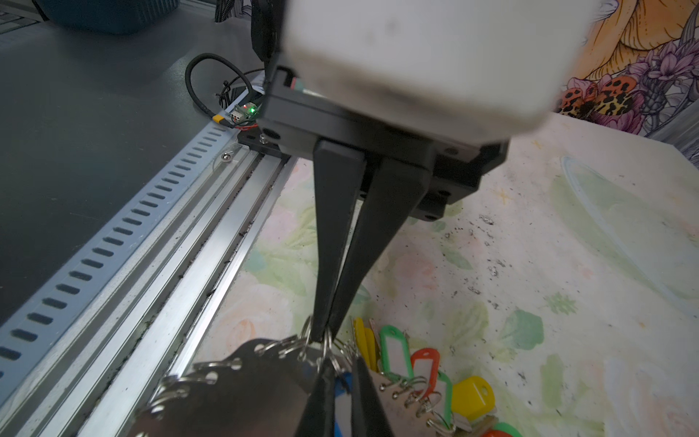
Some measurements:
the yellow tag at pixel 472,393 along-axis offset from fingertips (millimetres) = 48
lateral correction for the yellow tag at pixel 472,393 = right
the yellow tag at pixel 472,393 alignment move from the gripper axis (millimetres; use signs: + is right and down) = 97, 93
